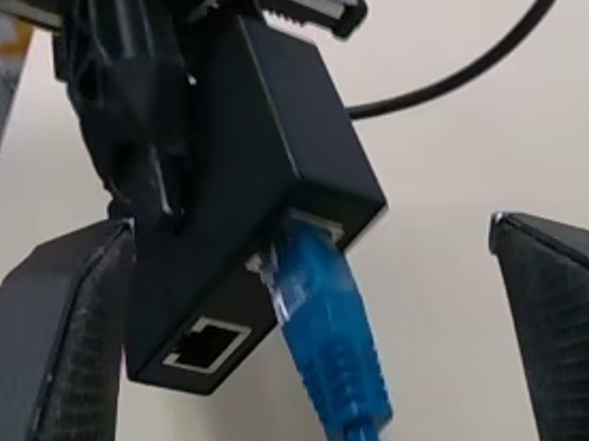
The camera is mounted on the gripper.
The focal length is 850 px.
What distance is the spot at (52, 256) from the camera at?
It's roughly 8.3 cm from the lens.

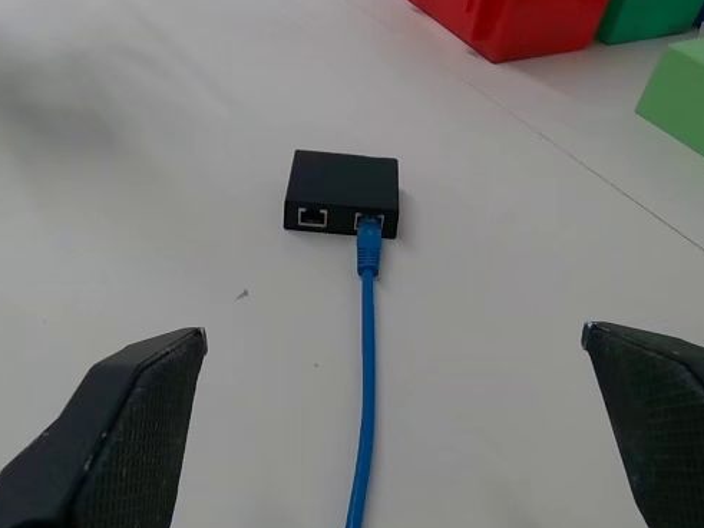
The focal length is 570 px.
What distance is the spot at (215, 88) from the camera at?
It's roughly 36.6 cm from the lens.

